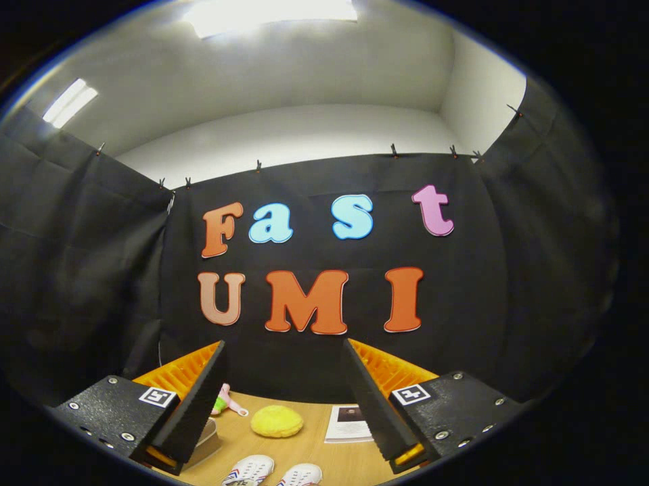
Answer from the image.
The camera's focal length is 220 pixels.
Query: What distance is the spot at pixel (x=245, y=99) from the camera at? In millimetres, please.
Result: Maybe 1933 millimetres.
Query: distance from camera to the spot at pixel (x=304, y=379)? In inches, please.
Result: That's 30.6 inches.
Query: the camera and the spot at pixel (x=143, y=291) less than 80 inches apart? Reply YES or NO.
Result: YES
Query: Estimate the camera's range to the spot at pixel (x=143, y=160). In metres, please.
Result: Roughly 2.240 metres.
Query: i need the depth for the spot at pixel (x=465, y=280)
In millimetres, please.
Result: Depth: 774 millimetres.
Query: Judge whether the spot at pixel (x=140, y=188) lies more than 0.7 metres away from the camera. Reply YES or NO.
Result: YES
